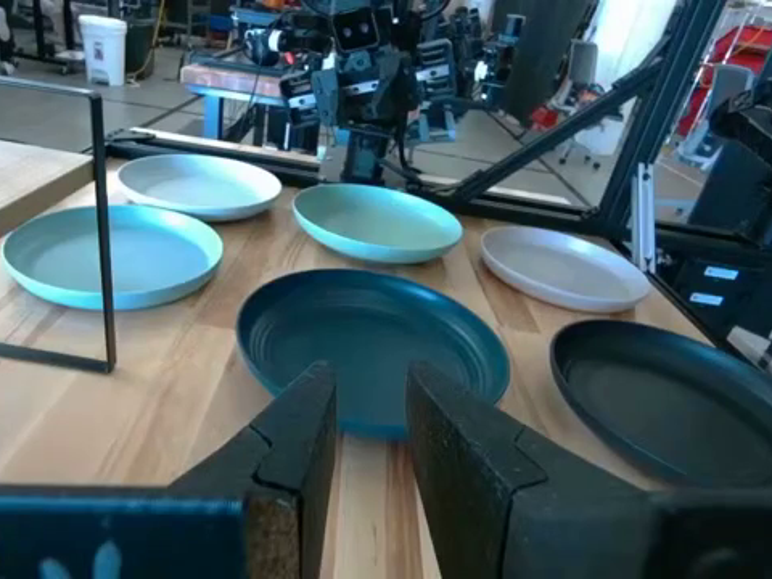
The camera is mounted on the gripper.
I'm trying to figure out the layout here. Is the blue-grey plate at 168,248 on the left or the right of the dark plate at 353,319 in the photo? left
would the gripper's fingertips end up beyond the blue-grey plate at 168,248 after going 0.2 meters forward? No
